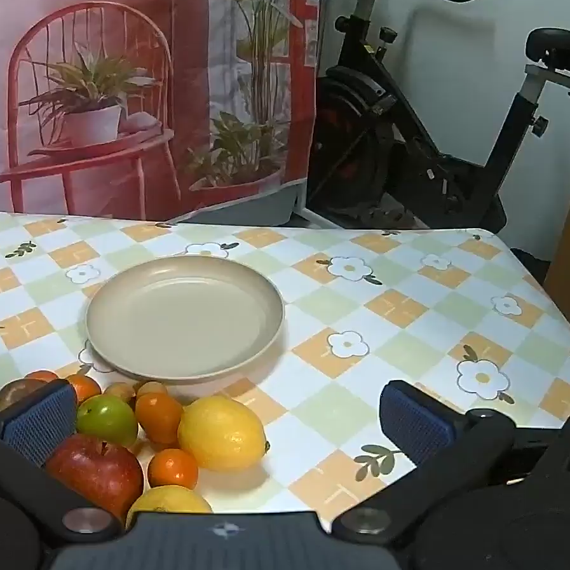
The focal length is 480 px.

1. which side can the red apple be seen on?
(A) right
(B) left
(B)
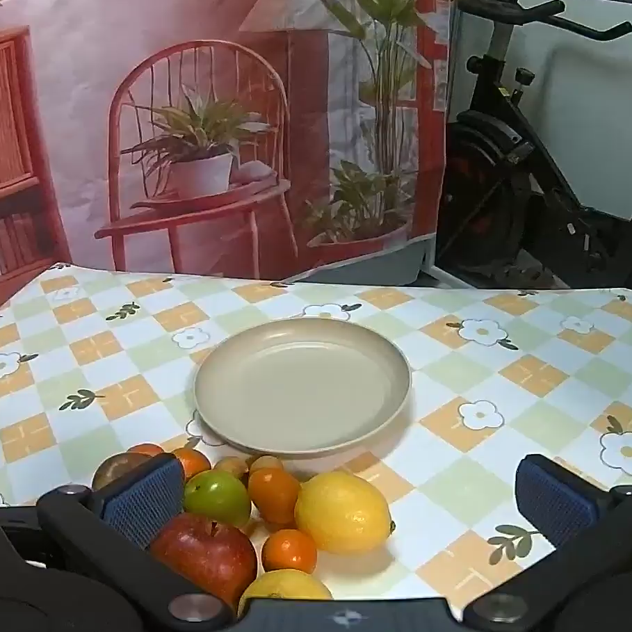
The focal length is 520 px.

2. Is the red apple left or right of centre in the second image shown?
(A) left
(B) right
(A)
